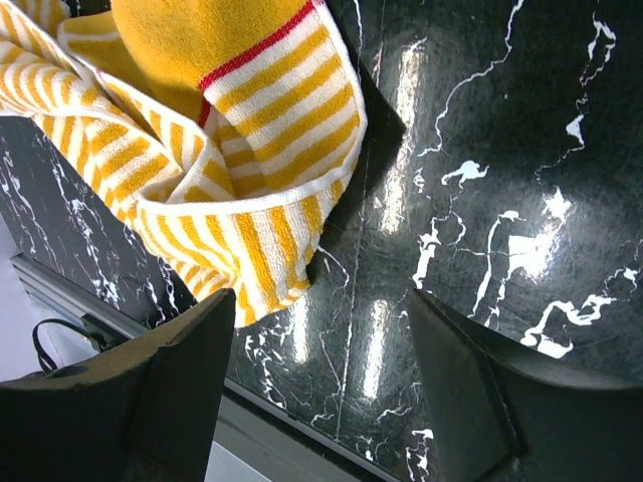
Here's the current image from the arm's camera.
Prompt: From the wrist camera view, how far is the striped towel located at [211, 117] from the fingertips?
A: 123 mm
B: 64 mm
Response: A

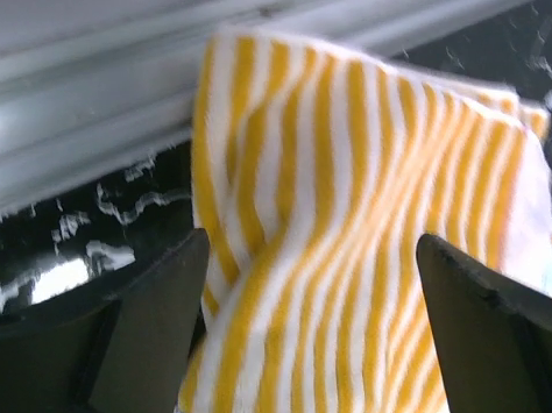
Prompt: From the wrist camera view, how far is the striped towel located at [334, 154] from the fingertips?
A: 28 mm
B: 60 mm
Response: B

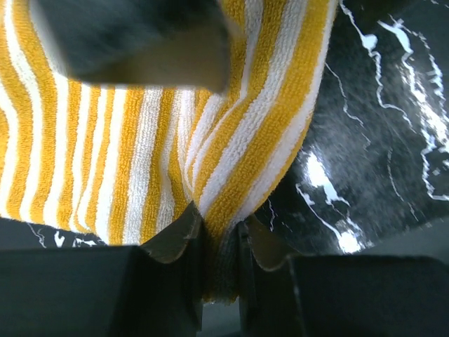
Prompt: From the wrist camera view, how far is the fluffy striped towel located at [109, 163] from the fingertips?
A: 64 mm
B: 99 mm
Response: A

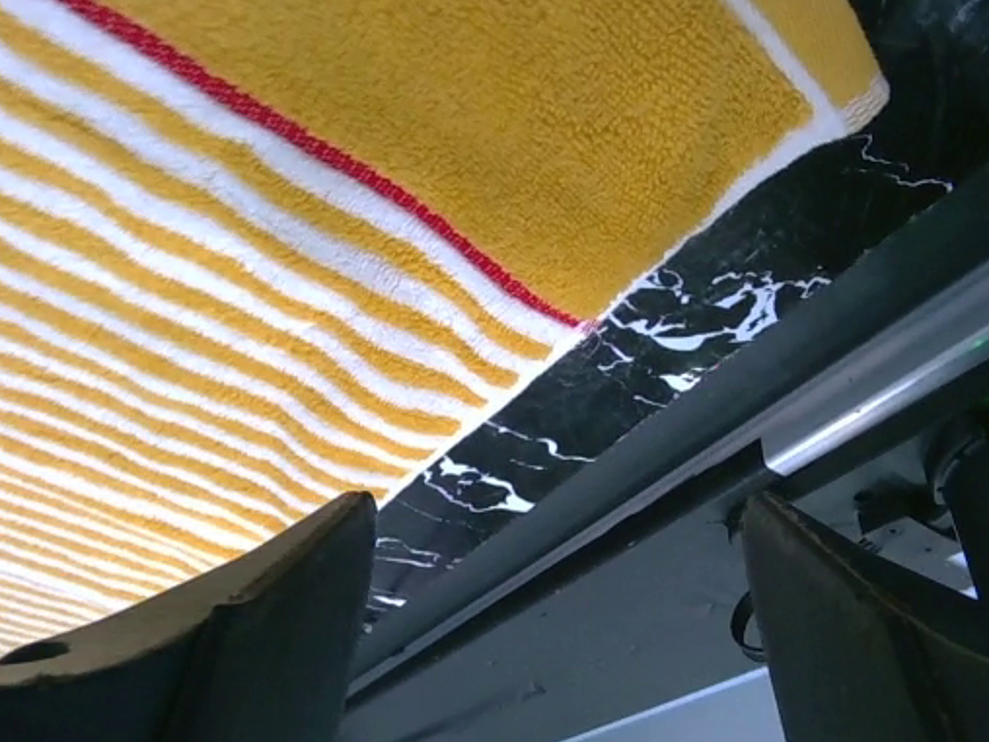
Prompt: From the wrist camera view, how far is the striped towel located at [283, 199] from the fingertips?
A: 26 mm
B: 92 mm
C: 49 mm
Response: B

